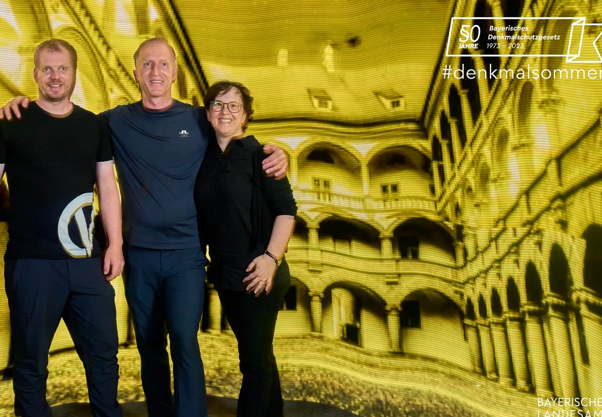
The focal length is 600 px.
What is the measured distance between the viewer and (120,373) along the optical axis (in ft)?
10.7

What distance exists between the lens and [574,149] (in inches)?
103

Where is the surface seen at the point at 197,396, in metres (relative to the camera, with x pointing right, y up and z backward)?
(-0.40, -0.72, -2.28)

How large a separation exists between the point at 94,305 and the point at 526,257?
6.21 feet

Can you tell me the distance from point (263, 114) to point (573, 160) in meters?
1.55

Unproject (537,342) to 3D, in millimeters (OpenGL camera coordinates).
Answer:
(1073, -610, -2760)

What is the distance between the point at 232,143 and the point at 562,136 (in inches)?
56.5

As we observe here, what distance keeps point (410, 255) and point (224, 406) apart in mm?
1278

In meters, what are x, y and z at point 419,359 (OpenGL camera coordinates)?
(0.62, -0.80, -3.18)

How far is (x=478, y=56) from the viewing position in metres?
2.90

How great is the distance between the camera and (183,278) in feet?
7.50

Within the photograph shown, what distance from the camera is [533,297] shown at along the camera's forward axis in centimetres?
275

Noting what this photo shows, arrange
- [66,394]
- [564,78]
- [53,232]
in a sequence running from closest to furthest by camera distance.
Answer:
[53,232], [564,78], [66,394]

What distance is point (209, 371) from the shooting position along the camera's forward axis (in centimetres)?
334

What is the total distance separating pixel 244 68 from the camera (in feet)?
10.7

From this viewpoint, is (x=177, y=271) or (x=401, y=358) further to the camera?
(x=401, y=358)

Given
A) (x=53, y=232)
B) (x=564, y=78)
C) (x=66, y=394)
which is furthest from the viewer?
(x=66, y=394)

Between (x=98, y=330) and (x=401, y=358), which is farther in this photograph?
(x=401, y=358)

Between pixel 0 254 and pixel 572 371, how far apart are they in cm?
281

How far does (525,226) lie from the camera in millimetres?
2762

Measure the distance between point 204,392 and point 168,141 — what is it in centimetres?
100

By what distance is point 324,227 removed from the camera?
3.32 meters
